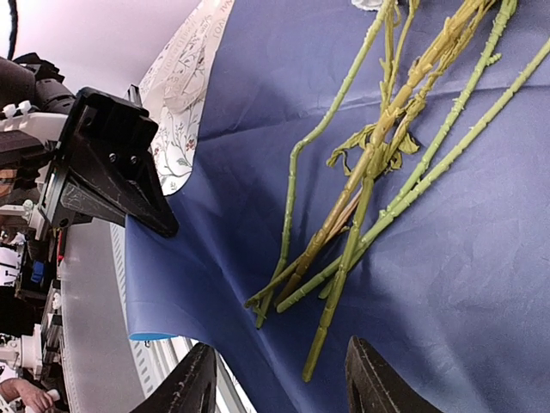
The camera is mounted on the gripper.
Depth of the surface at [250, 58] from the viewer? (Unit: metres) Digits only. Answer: 0.291
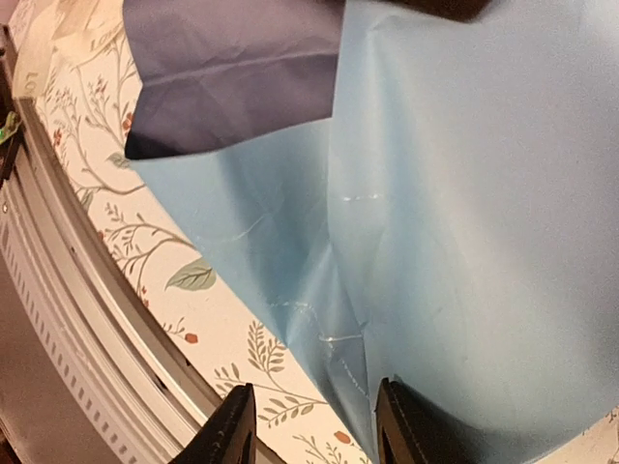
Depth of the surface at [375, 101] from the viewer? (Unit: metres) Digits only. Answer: 0.102
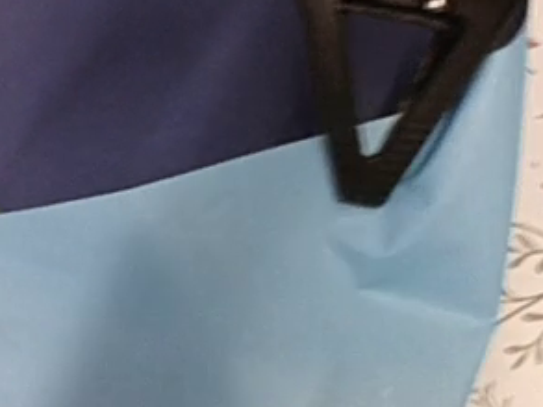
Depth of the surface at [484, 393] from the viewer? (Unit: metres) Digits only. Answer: 0.185
